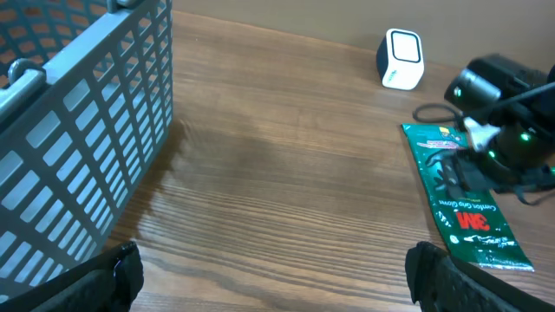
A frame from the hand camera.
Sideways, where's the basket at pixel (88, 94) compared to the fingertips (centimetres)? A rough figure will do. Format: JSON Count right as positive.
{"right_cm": -15}

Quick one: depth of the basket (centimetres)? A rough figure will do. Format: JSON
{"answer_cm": 22}

